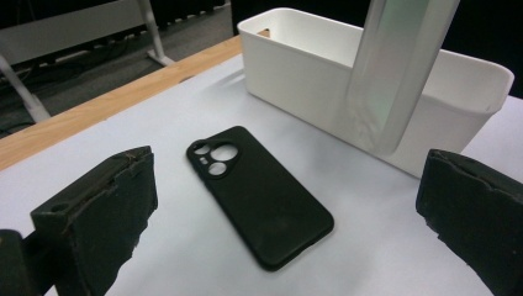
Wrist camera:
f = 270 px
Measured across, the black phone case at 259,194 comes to 7.6 centimetres.
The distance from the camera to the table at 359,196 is 26.2 centimetres.
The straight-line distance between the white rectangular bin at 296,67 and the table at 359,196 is 15.1 centimetres.
